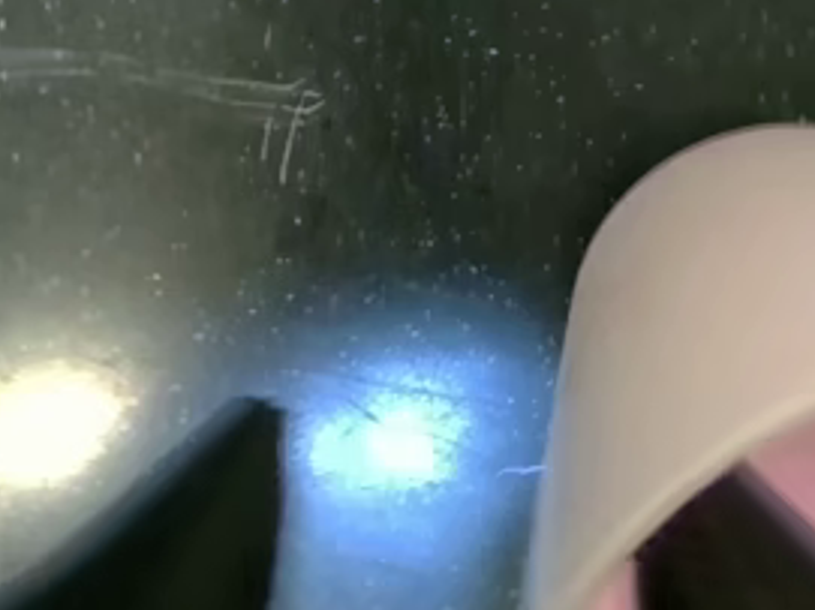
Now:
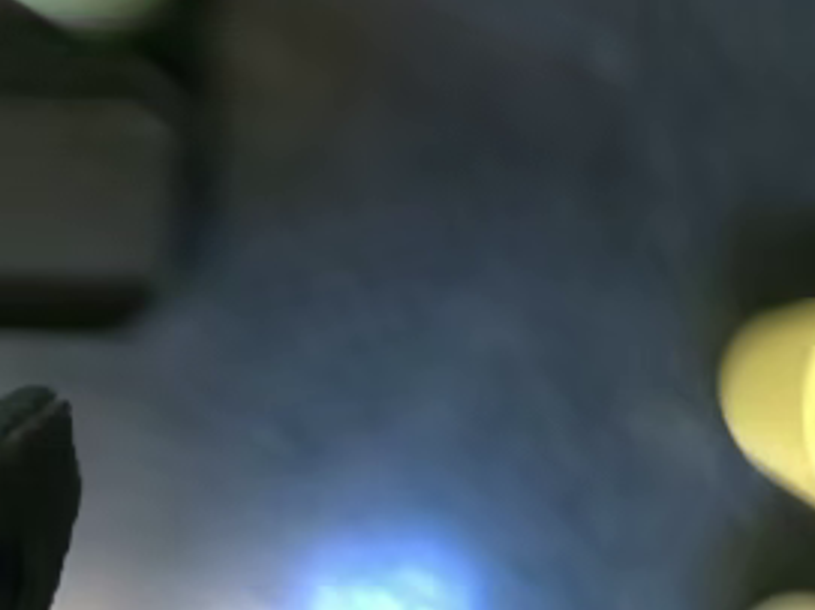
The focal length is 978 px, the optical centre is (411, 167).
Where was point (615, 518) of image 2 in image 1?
out of view
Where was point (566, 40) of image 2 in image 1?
[247, 0]
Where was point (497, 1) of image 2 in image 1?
out of view
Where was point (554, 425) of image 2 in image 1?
out of view
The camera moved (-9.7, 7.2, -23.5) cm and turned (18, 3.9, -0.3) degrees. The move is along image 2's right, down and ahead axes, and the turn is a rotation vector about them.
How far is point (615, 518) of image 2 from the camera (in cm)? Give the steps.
In image 1: out of view, so can't triangulate
Depth by eye ~ 35.0 cm
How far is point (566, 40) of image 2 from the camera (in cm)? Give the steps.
In image 1: (247, 0)
Lens distortion: small
With the camera's turn undone = (247, 0) rotated by (-18, -3.9, 0.3) degrees = (178, 309)
Disparity in x = 178 - 566 = -388 px
Pixels from centre = 178 - 411 = -233 px
Depth = (focal length * move right - pixels from centre * move ahead) / disparity = (978 * (-9.7) - (-233) * (-23.5)) / (-388) = (-9486.6 - 5475.5) / (-388) = -14962.1 / (-388) = 38.6 cm
